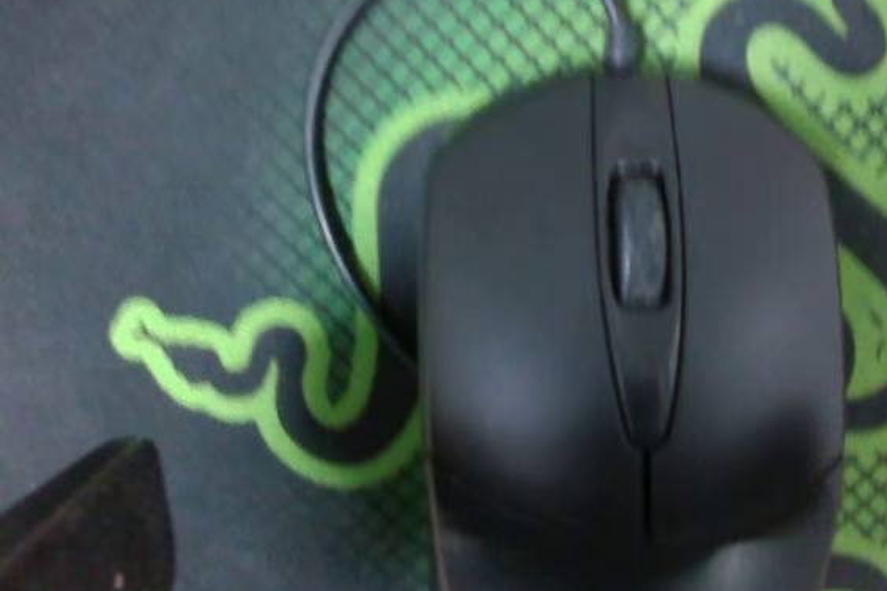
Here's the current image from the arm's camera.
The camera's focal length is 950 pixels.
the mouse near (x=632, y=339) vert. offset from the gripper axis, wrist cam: 0.8 inches up.
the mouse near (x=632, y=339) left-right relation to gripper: Right.
